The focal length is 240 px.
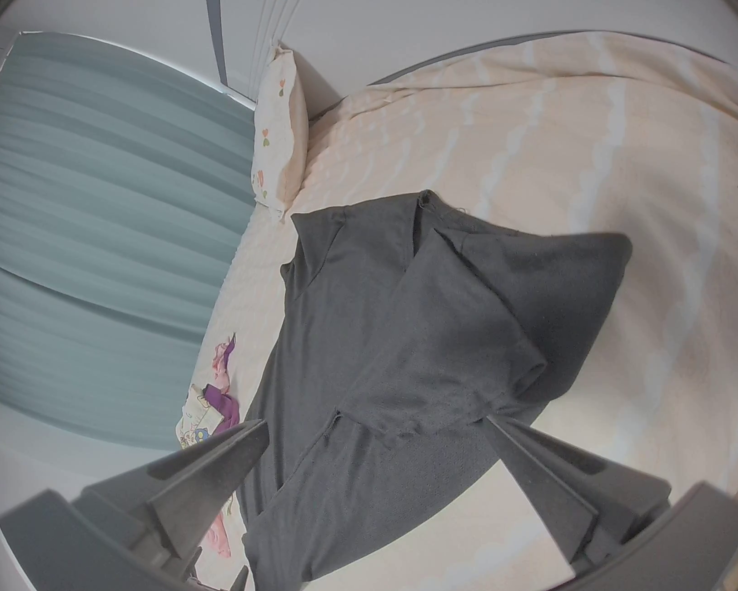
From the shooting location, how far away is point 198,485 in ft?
0.14

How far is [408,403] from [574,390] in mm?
109

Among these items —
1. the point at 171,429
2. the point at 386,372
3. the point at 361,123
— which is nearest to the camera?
the point at 386,372

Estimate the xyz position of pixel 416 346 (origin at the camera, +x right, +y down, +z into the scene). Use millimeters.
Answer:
(36, 38, 174)

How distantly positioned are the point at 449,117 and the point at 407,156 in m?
0.07

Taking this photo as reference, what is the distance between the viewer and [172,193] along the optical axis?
3.590 ft

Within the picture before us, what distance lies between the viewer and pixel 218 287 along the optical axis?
4.870ft

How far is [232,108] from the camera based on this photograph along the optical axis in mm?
1059

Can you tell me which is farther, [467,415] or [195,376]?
[195,376]

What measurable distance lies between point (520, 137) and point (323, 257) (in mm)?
267

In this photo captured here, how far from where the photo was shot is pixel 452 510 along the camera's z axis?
10.8 cm

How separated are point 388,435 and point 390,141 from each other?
0.37 m

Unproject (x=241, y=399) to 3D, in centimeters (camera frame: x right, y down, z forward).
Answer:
(-27.5, 22.2, 44.1)

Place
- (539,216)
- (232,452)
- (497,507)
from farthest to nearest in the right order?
(539,216) → (497,507) → (232,452)

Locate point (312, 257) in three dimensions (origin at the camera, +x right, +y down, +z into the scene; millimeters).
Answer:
(-83, -56, 338)

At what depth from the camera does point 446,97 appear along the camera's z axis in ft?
0.81

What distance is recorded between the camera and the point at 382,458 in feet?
0.53

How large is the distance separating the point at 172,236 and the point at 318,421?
1603 millimetres

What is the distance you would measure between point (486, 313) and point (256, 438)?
5.53 inches

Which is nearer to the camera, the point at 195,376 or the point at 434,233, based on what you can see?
the point at 434,233

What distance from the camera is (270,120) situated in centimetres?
46.8

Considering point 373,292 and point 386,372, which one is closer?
point 386,372

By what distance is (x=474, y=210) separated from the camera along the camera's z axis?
17.7 cm
